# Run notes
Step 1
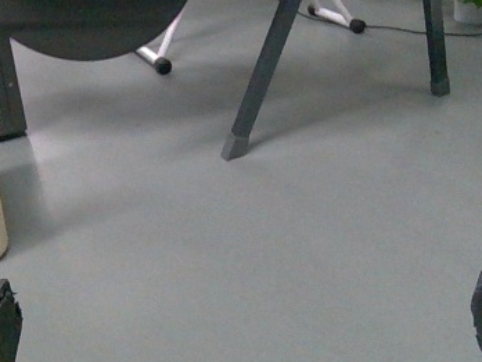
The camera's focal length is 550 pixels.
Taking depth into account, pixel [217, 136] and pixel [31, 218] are 1.6 feet apart.
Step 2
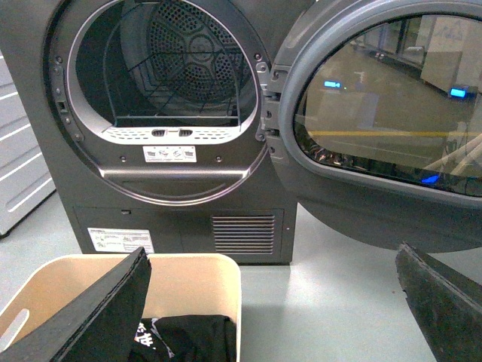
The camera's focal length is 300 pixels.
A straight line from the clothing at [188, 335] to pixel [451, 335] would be 1.9 feet long.
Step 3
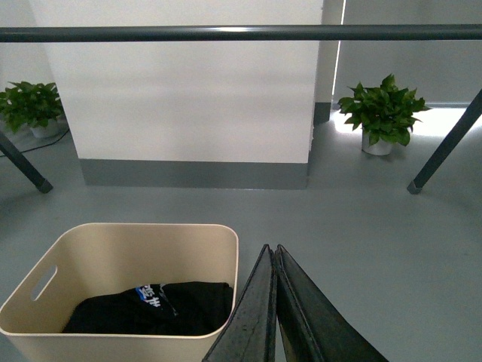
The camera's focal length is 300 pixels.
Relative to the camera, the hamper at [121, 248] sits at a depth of 2.1 feet.
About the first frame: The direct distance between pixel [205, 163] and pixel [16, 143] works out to 1.5 feet.
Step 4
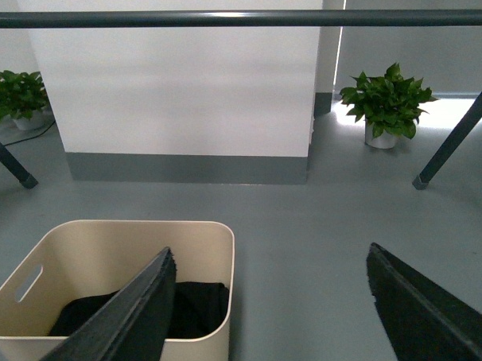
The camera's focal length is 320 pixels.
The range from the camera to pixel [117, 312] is 0.2 feet.
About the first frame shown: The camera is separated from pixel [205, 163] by 4.0 feet.
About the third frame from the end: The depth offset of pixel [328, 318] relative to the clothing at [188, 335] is 0.4 feet.
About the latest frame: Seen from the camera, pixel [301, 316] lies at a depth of 2.3 feet.
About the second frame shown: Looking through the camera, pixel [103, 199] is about 2.4 feet away.
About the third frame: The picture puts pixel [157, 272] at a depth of 2.2 feet.
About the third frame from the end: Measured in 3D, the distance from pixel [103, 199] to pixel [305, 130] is 1.7 feet.
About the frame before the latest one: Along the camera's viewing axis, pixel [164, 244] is 2.1 feet out.
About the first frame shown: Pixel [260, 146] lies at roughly 4.2 feet from the camera.
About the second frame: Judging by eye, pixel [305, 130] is 1.6 feet from the camera.
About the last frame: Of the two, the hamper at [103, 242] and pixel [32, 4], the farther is pixel [32, 4].
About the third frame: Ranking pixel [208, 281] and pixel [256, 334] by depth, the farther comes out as pixel [208, 281].
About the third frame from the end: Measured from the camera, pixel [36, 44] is 1.8 feet away.
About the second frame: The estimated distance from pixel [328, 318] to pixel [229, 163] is 1.4 feet.
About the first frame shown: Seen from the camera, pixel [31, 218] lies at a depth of 3.3 feet.
